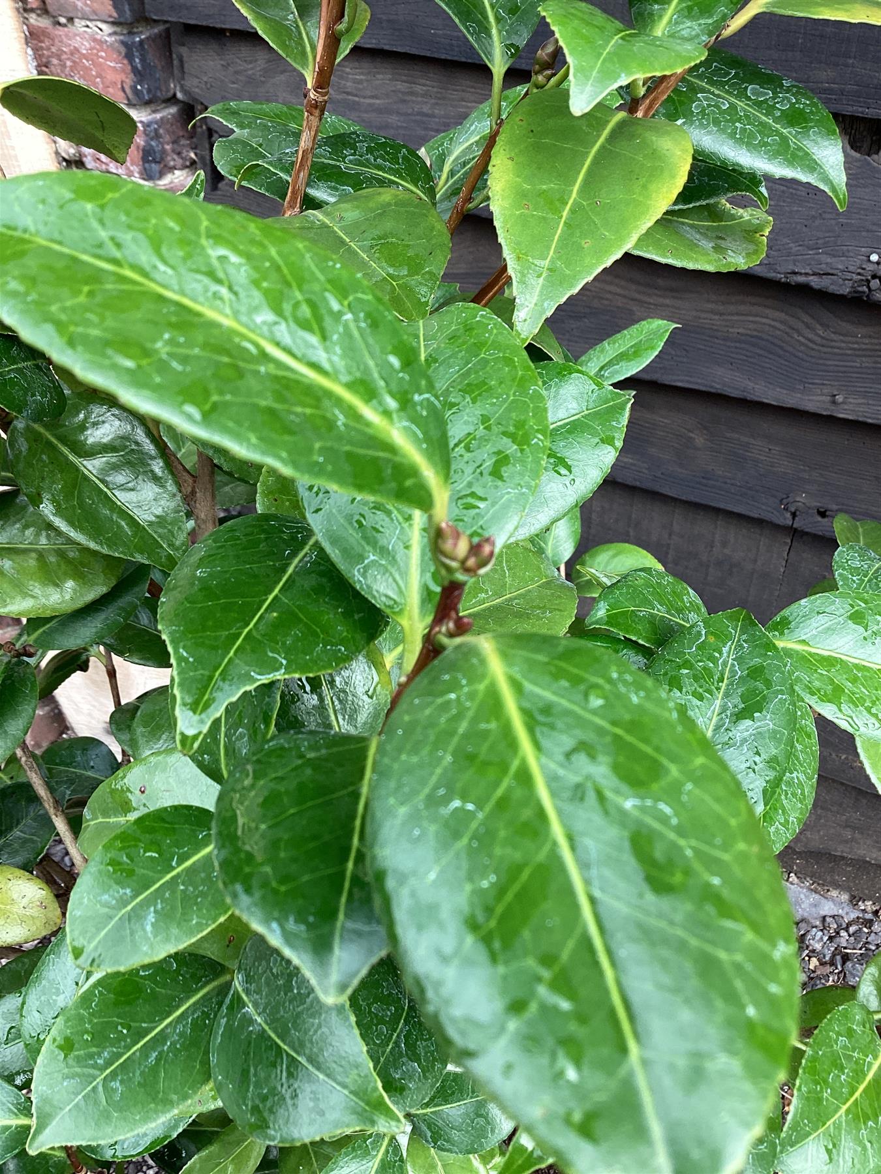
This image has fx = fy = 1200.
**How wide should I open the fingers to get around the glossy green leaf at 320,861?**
4.0 centimeters

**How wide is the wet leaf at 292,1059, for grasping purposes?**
5.2 centimeters

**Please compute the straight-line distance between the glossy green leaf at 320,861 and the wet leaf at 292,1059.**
11.0 centimeters

